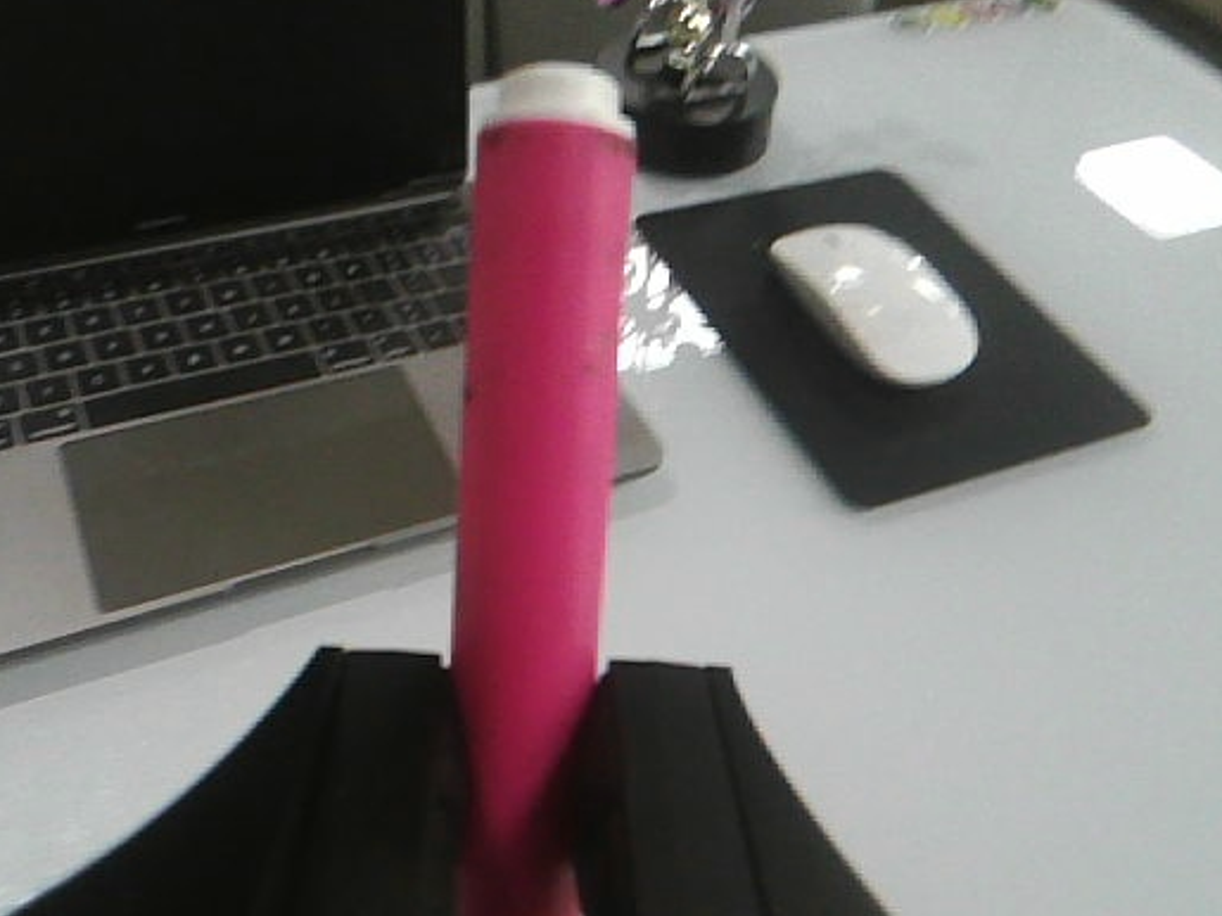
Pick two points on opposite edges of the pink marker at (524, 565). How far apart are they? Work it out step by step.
Real span ≈ 1.3 cm
Edges: (458, 561), (603, 571)
Span in the image = √((603 − 458)² + (571 − 561)²) = 145 px
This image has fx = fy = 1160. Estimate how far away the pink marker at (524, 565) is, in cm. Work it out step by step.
Depth = focal length × real span / span in the image = 1160 × 1.3 / 145 = 10.4 cm
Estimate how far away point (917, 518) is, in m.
0.469
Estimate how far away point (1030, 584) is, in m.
0.450
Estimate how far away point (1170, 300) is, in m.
0.589
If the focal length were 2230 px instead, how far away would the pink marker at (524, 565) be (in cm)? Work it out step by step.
Depth = focal length × real span / span in the image = 2230 × 1.3 / 145 = 20.0 cm
